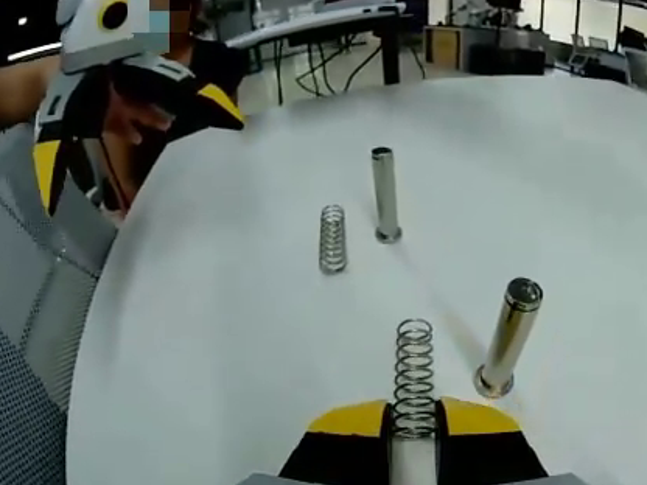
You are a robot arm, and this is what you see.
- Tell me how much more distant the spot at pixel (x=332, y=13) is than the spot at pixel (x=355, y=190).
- Compared with the spot at pixel (x=355, y=190), the spot at pixel (x=332, y=13) is farther from the lens by 14.2 centimetres.
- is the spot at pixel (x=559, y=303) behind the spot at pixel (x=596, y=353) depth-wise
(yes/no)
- Yes.
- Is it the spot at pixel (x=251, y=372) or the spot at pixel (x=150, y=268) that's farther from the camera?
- When the spot at pixel (x=251, y=372) and the spot at pixel (x=150, y=268) are compared by camera distance, the farther is the spot at pixel (x=150, y=268).
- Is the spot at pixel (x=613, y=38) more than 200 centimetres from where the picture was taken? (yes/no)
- Yes.
